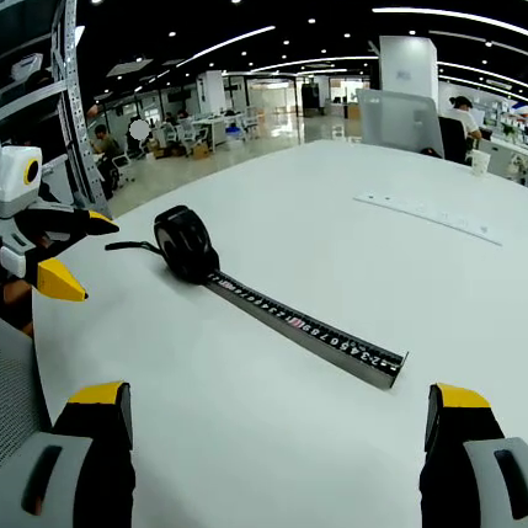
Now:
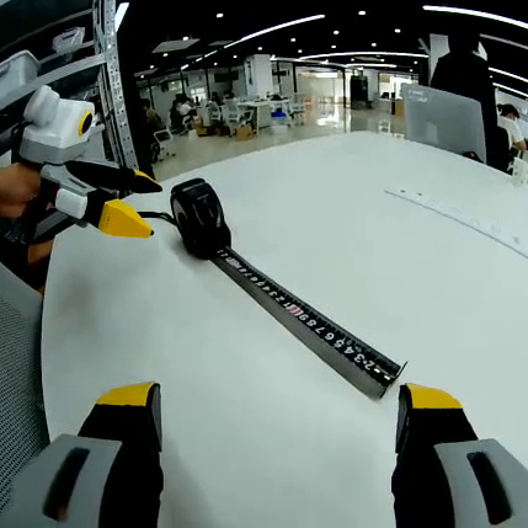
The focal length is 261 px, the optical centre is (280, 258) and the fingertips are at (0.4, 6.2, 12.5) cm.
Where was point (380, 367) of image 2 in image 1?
[385, 360]
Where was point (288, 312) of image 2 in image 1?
[290, 325]
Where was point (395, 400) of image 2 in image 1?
[420, 395]
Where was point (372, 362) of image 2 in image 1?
[377, 357]
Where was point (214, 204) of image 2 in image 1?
[202, 231]
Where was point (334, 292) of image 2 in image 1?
[327, 300]
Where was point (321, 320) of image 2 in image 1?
[324, 328]
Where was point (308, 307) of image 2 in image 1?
[309, 318]
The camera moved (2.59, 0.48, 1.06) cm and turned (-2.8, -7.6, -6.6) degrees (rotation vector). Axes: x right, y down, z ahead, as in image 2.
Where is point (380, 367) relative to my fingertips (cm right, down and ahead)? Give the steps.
Same point in image 1: (385, 360)
Lens distortion: large, but it mostly cancels out here
Without the rotation = (385, 360) rotated by (2.8, 7.6, 6.6) degrees = (412, 365)
Parallax in x = 412 − 380 = 32 px
Pixels from centre = 412 − 280 = 132 px
Depth = (focal length × move right − pixels from centre × move ahead) / parallax = (261 × 2.59 − 132 × 1.06) / 32 = (675.99 − 139.92) / 32 = 536.07 / 32 = 16.8 cm
Right of the camera ≈ 7.2 cm
Down from the camera ≈ 7.9 cm
Offset = (right, down, depth) − fingertips = (7.2, 7.9, 16.8) − (0.4, 6.2, 12.5) = (6.8, 1.7, 4.3) cm
Between the fingers? no
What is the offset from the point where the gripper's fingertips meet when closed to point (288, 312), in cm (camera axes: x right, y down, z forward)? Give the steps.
Same point in image 1: (290, 325)
Lens distortion: small
Without the rotation = (290, 325) rotated by (2.8, 7.6, 6.6) degrees = (318, 315)
Parallax in x = 318 − 288 = 30 px
Pixels from centre = 318 − 280 = 38 px
Depth = (focal length × move right − pixels from centre × move ahead) / parallax = (261 × 2.59 − 38 × 1.06) / 30 = (675.99 − 40.28) / 30 = 635.71 / 30 = 21.2 cm
Right of the camera = (x − centre x) × depth / focal length = (288 − 280) × 21.2 / 261 = 0.6 cm
Down from the camera = (y − centre y) × depth / focal length = (312 − 258) × 21.2 / 261 = 4.4 cm
Offset = (right, down, depth) − fingertips = (0.6, 4.4, 21.2) − (0.4, 6.2, 12.5) = (0.2, -1.8, 8.7) cm
Between the fingers? no
